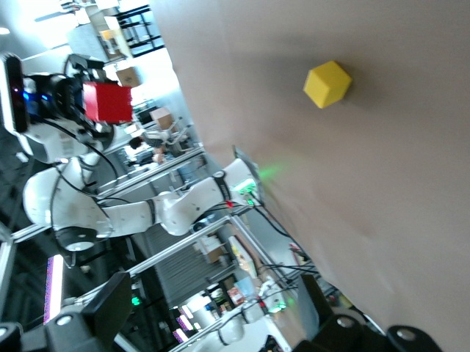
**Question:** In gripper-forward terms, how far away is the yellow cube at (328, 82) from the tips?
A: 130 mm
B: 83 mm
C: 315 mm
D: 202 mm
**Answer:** C

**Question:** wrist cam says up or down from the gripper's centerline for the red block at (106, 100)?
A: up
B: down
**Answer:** A

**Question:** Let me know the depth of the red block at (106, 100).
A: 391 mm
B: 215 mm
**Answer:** A

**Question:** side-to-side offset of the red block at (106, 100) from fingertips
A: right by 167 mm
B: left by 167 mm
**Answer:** B

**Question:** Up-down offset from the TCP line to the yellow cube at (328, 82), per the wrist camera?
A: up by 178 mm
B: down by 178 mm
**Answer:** A

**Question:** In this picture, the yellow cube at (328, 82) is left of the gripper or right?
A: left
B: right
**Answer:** B

